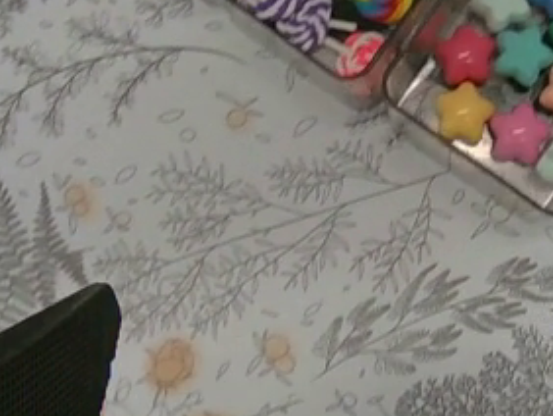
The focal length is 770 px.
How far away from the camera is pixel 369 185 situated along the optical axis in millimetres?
317

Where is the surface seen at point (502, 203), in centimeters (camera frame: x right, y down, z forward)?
(9.2, -0.2, 30.5)

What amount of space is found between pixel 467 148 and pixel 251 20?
10.4 cm

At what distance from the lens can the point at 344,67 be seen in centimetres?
31.7

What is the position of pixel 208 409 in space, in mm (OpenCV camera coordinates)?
(-27, 83, 323)

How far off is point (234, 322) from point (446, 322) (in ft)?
0.286

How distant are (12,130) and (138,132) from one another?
58 millimetres

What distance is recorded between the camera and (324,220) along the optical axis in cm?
31.9

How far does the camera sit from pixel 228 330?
1.062 ft

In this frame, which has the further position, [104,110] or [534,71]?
[104,110]

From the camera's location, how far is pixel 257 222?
0.325 meters

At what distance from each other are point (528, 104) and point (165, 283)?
0.547 feet

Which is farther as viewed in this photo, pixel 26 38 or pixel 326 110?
pixel 26 38

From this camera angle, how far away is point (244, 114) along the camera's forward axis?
0.329 meters

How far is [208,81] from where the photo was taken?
33.4cm

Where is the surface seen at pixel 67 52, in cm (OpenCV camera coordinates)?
(-9.1, -6.9, 34.7)

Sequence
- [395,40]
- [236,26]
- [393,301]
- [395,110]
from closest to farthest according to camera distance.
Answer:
[395,40] < [395,110] < [393,301] < [236,26]

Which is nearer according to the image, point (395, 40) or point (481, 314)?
point (395, 40)

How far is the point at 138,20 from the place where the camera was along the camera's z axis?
0.342m

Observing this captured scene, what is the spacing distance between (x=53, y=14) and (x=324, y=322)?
181mm

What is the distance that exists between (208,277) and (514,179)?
133mm

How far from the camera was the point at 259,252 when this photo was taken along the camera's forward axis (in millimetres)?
324

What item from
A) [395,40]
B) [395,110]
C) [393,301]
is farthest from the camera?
[393,301]
